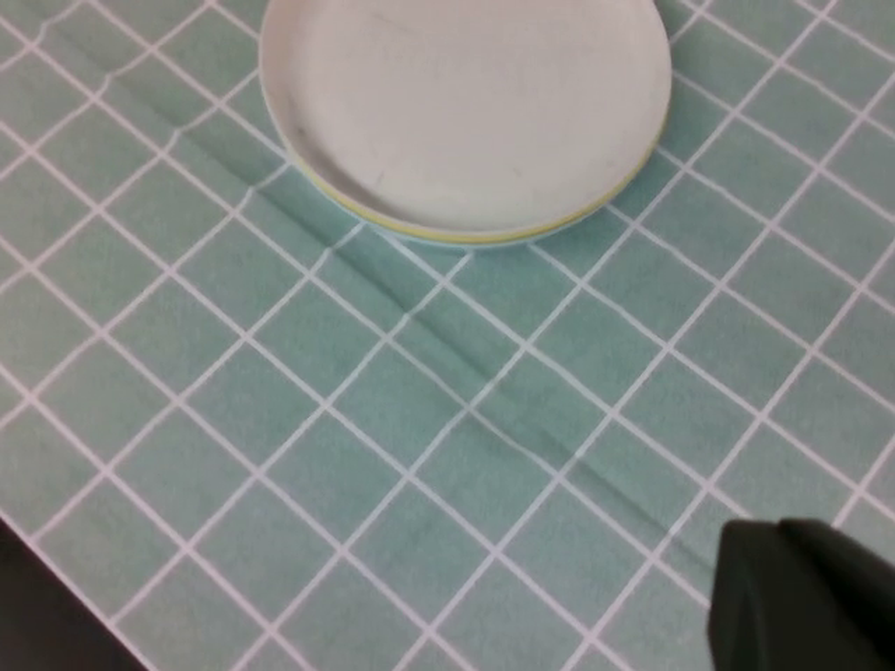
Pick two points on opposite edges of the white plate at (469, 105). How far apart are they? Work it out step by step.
Physical span ≈ 18.7 cm
Opposite edges: (273, 122), (664, 122)
Span in pixels = 664 - 273 = 391 px
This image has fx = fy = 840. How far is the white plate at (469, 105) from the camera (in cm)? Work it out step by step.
Depth = focal length · physical span / span in pixels = 840 · 18.7 / 391 = 40.2 cm
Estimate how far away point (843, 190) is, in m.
0.418
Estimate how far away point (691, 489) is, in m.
0.362
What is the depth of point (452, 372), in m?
0.374
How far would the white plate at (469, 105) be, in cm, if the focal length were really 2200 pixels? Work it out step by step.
Depth = focal length · physical span / span in pixels = 2200 · 18.7 / 391 = 105.2 cm
